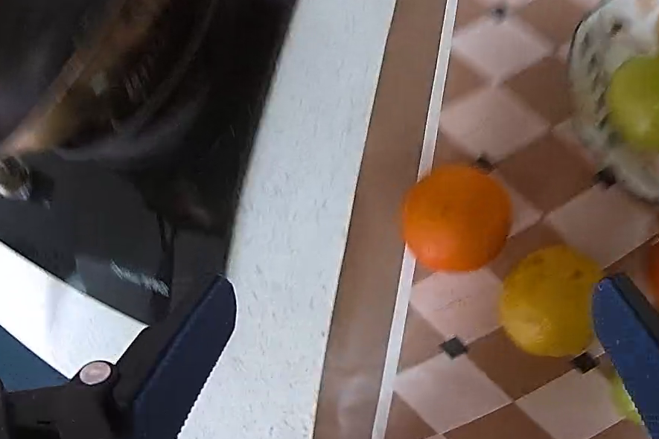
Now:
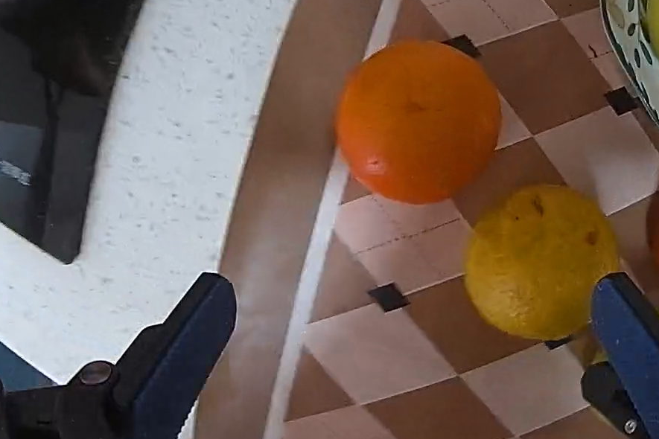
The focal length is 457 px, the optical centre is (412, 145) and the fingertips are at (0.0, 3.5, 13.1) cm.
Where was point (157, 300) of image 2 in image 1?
[280, 372]
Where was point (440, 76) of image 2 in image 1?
[465, 186]
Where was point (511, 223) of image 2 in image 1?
[522, 271]
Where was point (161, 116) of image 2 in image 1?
[274, 237]
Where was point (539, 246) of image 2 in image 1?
[541, 283]
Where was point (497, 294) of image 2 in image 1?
[520, 324]
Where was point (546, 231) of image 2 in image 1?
[544, 272]
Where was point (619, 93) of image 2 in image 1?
[603, 173]
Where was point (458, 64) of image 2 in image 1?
[478, 177]
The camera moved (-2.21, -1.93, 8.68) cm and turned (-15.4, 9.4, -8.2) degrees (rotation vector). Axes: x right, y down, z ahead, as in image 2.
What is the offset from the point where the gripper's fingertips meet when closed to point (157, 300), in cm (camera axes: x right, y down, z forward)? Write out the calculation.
Same point in image 1: (280, 372)
Lens distortion: too large to triangulate
Estimated depth ≈ 20.4 cm
Right of the camera ≈ -13.4 cm
Down from the camera ≈ 8.2 cm
From the fingertips = (right, down, depth) - fingertips = (-13.4, 8.2, 20.4) - (0.0, 3.5, 13.1) = (-13.4, 4.7, 7.3) cm
Would closing now pinch that exact spot? no
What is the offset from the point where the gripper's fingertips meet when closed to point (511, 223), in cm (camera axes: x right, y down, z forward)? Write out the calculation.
Same point in image 1: (522, 271)
Lens distortion: small
With the camera's turn undone = (522, 271) rotated by (15.4, -9.4, 8.2) degrees = (433, 152)
Shift in x = 433 - 511 = -78 px
Pixels from centre = 433 - 412 = 21 px
Depth = (focal length · move right - pixels from centre · move ahead) / shift = (457 · (-2.21) - 21 · 8.68) / (-78) = (-1009.97 - 182.28) / (-78) = -1192.25 / (-78) = 15.3 cm
Right of the camera = (x - centre x) · depth / focal length = (511 - 412) · 15.3 / 457 = 3.3 cm
Down from the camera = (y - centre y) · depth / focal length = (223 - 145) · 15.3 / 457 = 2.6 cm
From the fingertips = (right, down, depth) - fingertips = (3.3, 2.6, 15.3) - (0.0, 3.5, 13.1) = (3.3, -0.9, 2.2) cm
Would closing now pinch that exact spot? no
